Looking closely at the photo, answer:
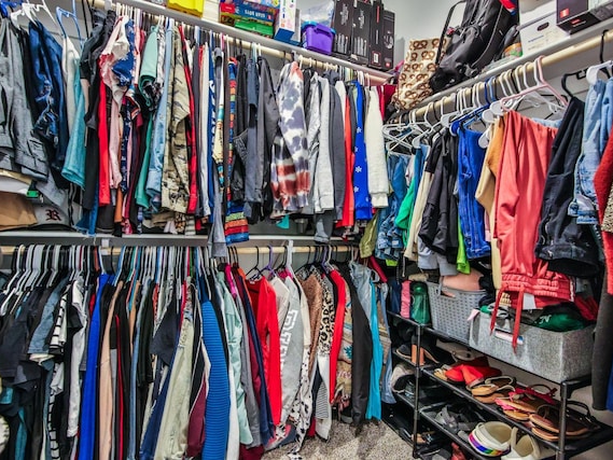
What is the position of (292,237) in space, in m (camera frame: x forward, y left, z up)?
(1.95, 0.09, -0.05)

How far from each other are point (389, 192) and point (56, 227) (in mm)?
1626

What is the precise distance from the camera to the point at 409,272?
191 centimetres

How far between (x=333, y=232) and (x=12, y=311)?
4.60 feet

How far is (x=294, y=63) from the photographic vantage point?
157 centimetres

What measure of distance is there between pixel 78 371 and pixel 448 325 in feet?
5.16

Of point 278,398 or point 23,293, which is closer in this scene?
point 23,293

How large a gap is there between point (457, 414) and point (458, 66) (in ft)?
5.55

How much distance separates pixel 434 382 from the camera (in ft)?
6.02

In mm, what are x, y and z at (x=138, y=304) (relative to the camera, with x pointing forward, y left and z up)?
(1357, 728, -322)

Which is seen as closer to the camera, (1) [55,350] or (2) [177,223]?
(1) [55,350]

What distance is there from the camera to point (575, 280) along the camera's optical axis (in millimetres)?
1031

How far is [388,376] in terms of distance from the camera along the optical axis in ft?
5.92

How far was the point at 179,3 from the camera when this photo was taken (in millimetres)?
1401

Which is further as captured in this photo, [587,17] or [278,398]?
[278,398]

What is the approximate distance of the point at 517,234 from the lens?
109 cm

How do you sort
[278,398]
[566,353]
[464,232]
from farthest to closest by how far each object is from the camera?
[278,398] > [464,232] > [566,353]

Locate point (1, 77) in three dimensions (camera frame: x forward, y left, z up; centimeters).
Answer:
(107, 104, 52)

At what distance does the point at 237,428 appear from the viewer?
1385 millimetres

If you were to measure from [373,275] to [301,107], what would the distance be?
1.07m

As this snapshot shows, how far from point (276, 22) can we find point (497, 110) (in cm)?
114

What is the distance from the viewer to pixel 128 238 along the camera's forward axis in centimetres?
158

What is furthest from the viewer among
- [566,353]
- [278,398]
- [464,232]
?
[278,398]
